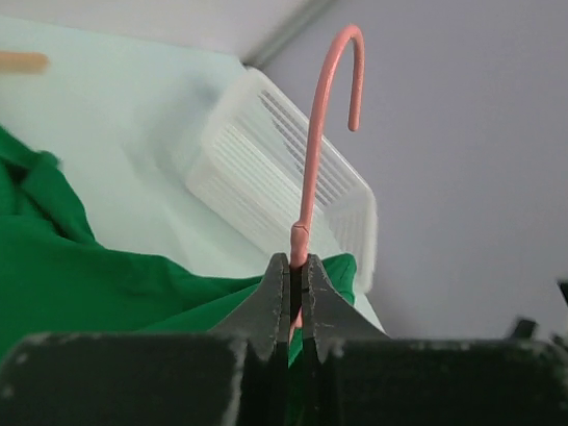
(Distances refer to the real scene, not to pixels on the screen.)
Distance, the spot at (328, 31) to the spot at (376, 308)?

585 millimeters

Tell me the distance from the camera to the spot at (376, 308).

881 millimeters

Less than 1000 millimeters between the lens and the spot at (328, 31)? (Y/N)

Y

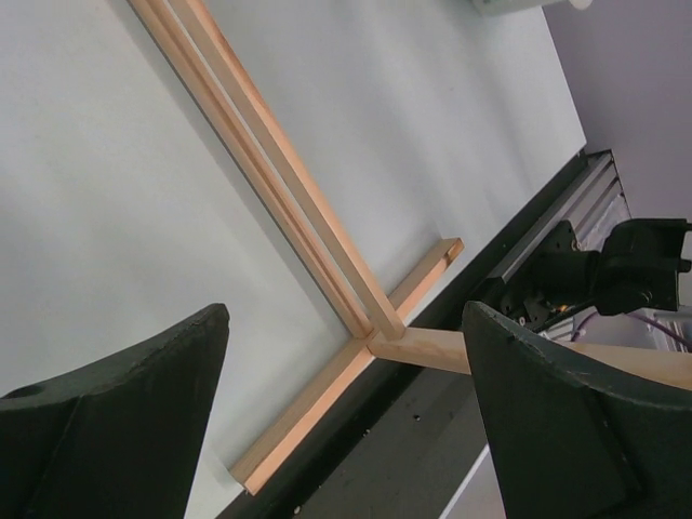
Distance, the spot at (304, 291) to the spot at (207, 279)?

74 millimeters

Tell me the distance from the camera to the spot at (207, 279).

275 millimeters

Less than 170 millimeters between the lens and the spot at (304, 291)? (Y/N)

N

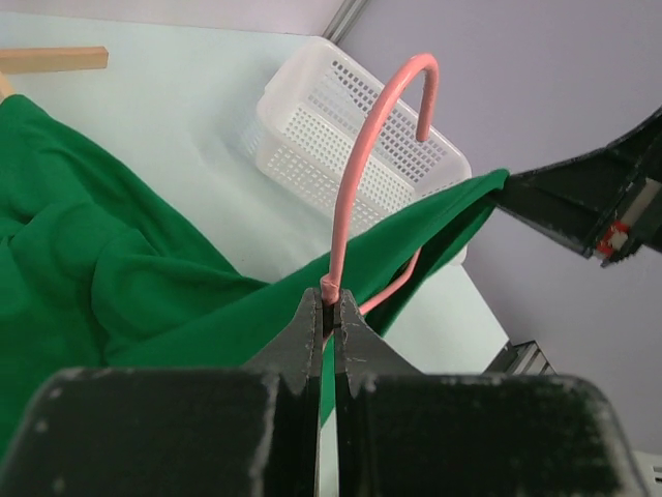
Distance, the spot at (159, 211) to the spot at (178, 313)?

131 millimeters

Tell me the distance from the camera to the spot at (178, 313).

376 millimeters

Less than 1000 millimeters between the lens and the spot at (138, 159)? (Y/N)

Y

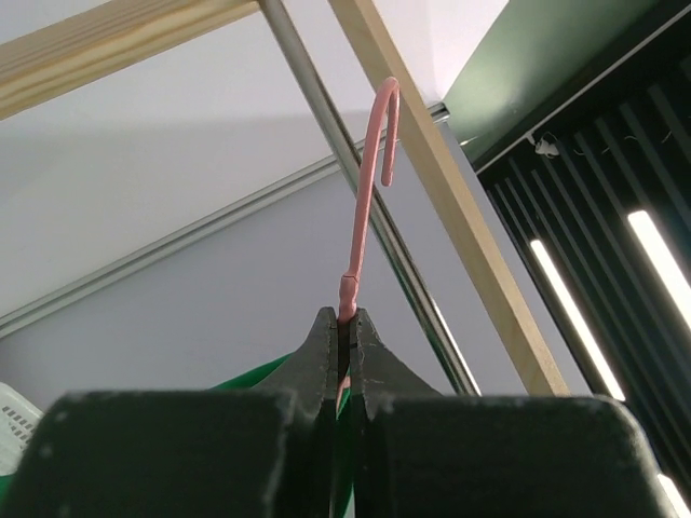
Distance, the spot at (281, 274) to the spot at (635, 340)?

3113 millimeters

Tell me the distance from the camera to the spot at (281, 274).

798 millimeters

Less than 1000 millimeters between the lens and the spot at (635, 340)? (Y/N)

N

